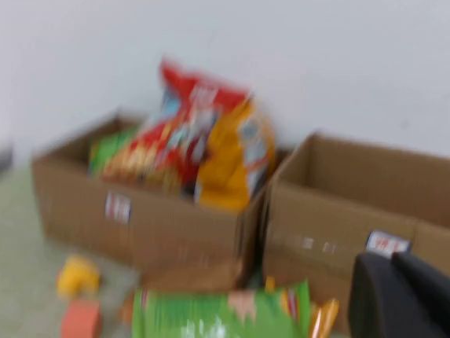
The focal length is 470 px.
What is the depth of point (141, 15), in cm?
73.4
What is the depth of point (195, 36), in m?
0.707
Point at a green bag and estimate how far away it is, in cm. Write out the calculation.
Pixel: (247, 314)
Opposite edges: (133, 309), (310, 309)
Apparent size = 310 - 133 = 177 px
Physical size: about 20.1 cm
Distance = focal length * physical size / apparent size = 470 * 20.1 / 177 = 53.4 cm
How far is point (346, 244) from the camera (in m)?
0.505
